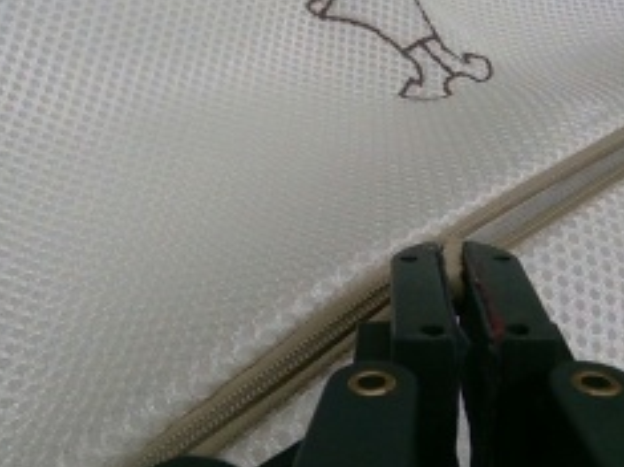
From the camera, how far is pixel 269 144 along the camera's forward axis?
0.215 meters

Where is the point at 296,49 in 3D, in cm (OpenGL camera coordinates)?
(-0.6, 7.5, -24.3)

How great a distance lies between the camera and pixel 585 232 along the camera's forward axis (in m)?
0.167

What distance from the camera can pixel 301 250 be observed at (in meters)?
0.162

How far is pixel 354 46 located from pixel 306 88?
30mm

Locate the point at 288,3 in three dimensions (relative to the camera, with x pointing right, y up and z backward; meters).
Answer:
(-0.009, 0.094, -0.243)

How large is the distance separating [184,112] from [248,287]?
95 millimetres

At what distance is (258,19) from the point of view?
0.239 metres

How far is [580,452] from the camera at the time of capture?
5.7 cm

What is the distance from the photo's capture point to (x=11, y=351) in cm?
13.5

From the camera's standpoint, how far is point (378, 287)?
12.2 centimetres

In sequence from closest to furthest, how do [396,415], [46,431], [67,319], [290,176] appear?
1. [396,415]
2. [46,431]
3. [67,319]
4. [290,176]

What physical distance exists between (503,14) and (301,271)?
185 mm

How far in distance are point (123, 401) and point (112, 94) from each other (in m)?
0.131

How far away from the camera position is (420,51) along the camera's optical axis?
24.6 centimetres

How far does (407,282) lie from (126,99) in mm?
154

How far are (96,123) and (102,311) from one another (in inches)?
3.19

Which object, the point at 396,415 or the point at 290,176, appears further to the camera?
the point at 290,176

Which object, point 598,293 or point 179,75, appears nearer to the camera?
point 598,293

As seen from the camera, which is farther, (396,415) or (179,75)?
(179,75)

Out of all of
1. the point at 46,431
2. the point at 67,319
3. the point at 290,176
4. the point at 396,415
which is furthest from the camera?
the point at 290,176

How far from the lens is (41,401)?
0.385 feet

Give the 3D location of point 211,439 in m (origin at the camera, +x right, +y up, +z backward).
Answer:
(-0.017, -0.036, -0.101)
